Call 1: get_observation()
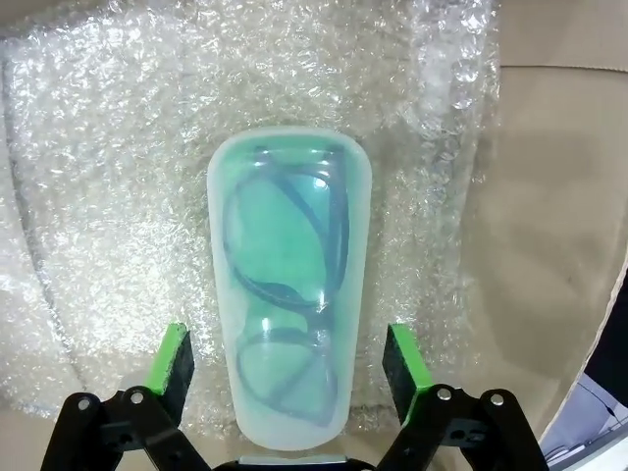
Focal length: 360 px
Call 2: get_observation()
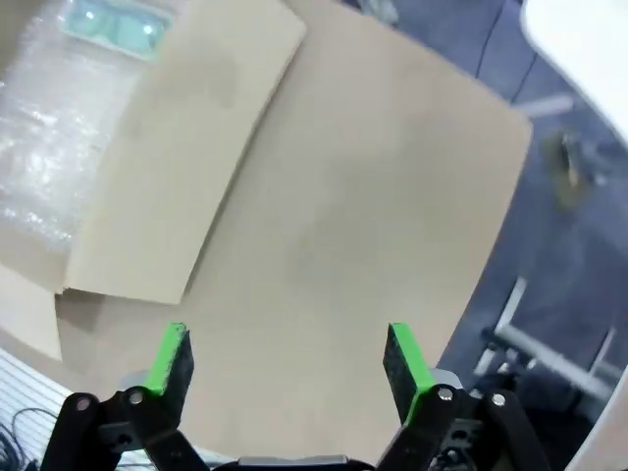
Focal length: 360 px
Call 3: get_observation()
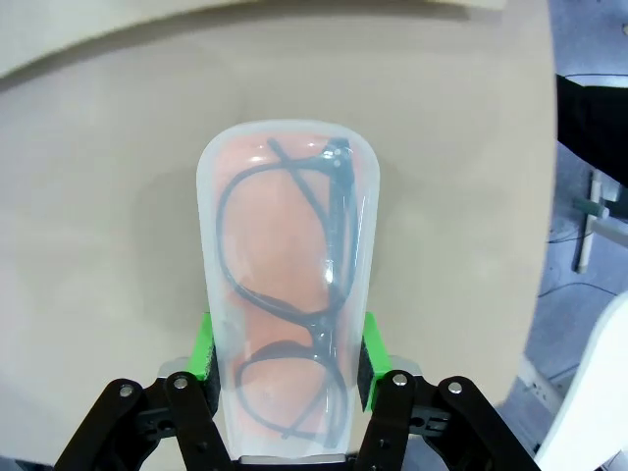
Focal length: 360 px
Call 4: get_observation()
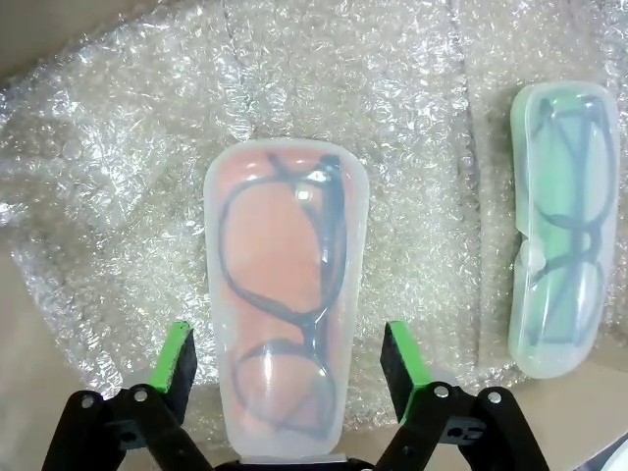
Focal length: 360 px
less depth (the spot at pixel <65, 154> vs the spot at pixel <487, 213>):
the spot at pixel <65, 154>
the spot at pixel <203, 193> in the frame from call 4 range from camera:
144 millimetres
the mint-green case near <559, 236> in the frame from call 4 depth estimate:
143 millimetres
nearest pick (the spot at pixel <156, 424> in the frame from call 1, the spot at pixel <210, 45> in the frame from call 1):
the spot at pixel <156, 424> in the frame from call 1
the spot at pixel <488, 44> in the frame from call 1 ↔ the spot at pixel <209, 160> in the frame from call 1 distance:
124 millimetres
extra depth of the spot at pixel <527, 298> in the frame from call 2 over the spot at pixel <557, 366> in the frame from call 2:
471 millimetres
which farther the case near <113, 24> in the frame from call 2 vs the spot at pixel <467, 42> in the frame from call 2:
the spot at pixel <467, 42> in the frame from call 2
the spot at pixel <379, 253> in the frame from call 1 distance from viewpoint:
161 millimetres
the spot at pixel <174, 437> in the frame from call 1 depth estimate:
74 millimetres
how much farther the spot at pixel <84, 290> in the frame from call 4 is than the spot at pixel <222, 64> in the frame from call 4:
24 millimetres
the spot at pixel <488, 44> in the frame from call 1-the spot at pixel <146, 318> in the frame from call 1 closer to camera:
the spot at pixel <488, 44> in the frame from call 1
